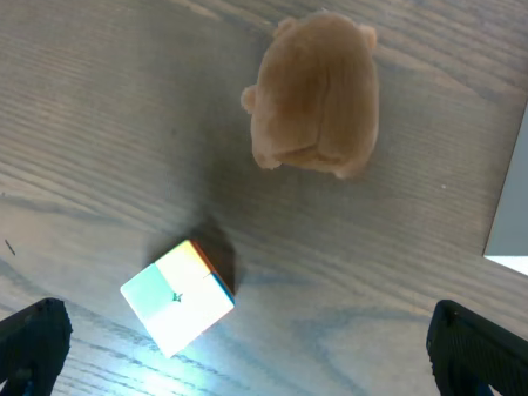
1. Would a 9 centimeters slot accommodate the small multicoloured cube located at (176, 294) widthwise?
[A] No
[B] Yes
B
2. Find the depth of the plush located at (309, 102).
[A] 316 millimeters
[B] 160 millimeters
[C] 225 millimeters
C
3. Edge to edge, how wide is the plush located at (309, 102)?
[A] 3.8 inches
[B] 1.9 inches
A
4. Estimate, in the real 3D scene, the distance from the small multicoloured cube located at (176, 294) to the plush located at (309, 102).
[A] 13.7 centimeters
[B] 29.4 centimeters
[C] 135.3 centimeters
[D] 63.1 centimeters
A
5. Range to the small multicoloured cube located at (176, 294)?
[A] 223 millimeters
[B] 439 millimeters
A
